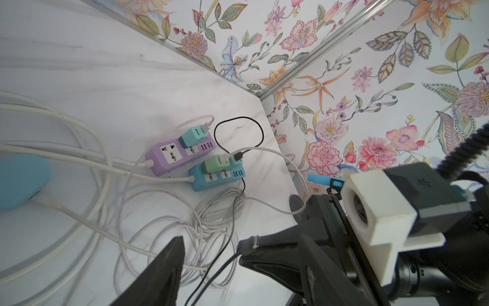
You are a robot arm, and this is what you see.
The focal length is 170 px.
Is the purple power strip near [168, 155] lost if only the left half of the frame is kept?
no

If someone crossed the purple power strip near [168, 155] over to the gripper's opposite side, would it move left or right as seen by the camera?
right

